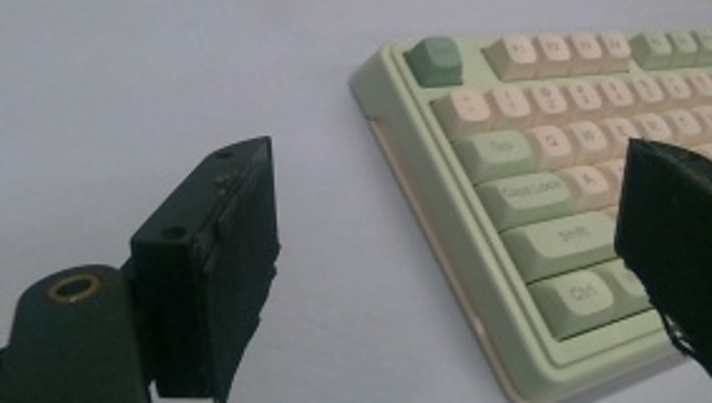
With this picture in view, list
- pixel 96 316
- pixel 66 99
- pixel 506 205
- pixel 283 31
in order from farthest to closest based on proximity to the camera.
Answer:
pixel 283 31, pixel 66 99, pixel 506 205, pixel 96 316

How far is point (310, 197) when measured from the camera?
200 millimetres

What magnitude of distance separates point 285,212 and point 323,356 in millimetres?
53

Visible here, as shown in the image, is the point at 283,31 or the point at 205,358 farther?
the point at 283,31

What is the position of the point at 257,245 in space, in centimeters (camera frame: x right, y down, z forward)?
(-1.6, 0.7, 9.2)

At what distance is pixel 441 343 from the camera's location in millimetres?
173

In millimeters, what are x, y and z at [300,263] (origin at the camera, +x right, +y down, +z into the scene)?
(-18, 20, 181)

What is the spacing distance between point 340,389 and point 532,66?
0.482 ft

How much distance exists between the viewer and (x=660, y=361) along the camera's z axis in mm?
184

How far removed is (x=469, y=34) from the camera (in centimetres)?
29.1

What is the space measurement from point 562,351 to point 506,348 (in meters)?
0.016

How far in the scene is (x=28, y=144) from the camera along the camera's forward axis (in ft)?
0.620

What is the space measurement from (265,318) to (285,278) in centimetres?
1.5

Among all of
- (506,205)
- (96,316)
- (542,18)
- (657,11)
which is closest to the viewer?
(96,316)

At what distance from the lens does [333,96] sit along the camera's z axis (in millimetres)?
237

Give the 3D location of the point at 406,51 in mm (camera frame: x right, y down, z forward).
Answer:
(20, -60, 214)

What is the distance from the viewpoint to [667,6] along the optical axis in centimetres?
37.0

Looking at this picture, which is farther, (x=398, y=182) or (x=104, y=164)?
(x=398, y=182)

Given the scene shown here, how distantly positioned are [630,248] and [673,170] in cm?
1.8

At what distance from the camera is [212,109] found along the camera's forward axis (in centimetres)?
21.6

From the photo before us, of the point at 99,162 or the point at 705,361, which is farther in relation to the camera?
the point at 99,162

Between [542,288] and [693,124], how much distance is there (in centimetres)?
12.5

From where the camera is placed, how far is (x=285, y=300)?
0.171 meters
